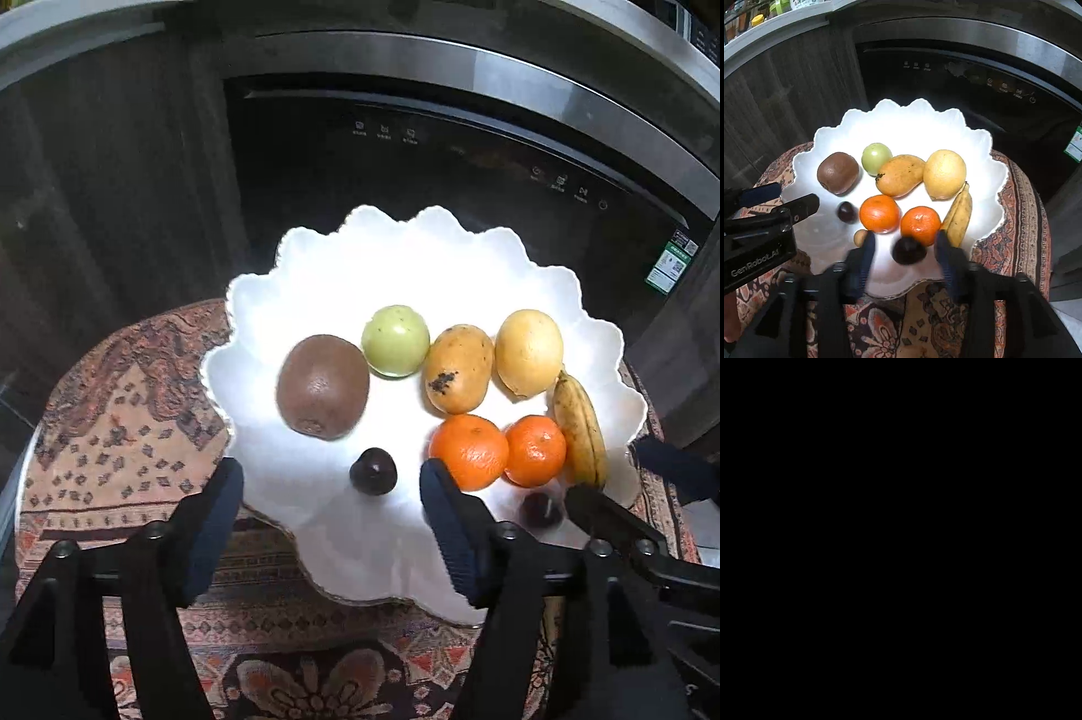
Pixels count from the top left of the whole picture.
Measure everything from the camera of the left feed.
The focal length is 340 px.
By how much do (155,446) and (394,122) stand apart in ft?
1.215

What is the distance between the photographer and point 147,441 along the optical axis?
20.6 cm

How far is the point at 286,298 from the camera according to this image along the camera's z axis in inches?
8.97

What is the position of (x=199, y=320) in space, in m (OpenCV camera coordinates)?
(-0.139, -0.036, 0.273)

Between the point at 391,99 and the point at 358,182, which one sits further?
the point at 358,182

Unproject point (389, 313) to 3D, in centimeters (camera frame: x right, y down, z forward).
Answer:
(1.9, -3.0, 22.1)

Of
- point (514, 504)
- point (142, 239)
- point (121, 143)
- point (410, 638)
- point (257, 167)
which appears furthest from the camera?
point (257, 167)

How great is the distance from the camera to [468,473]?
176 mm

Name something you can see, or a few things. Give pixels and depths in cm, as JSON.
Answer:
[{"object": "scalloped white plate", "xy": [446, 260], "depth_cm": 27.2}]

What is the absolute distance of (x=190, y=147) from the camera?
339 mm

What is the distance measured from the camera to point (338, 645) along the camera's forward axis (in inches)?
5.69

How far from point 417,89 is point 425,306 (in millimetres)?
225

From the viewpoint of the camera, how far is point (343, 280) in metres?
0.255

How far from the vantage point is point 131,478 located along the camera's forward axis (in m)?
0.188

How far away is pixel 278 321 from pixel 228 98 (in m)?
0.324

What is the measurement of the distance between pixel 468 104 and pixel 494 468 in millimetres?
322

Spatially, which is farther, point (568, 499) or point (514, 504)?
point (514, 504)

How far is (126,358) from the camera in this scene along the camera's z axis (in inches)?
9.64
